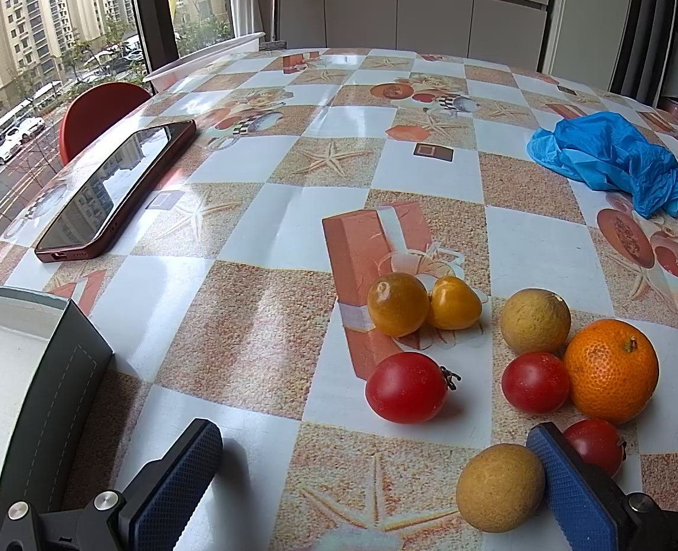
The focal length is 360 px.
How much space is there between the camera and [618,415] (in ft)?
0.290

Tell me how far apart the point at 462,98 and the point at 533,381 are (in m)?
0.304

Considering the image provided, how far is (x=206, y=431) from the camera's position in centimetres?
10.0

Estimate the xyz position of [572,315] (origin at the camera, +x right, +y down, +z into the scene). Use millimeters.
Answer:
(103, 16, 137)

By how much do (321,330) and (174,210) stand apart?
0.132 m

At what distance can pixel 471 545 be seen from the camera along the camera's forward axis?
8.2 cm

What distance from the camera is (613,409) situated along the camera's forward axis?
0.291 feet

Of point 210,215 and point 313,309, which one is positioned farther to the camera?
point 210,215

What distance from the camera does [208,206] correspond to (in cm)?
20.5

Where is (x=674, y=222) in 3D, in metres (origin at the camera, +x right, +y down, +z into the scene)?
(0.246, -0.049, 0.184)

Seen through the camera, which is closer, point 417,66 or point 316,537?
point 316,537

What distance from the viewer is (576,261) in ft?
0.522

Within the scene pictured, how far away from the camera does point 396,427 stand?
112 mm

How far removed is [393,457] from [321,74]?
403 mm

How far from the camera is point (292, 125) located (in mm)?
275

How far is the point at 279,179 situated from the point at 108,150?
21.2 cm

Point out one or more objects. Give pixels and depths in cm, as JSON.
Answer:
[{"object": "phone", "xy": [117, 186], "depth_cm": 22.5}, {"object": "open grey box", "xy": [61, 388], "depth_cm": 10.6}, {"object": "crumpled blue bag", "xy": [611, 157], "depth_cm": 19.2}]

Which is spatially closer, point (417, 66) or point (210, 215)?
point (210, 215)
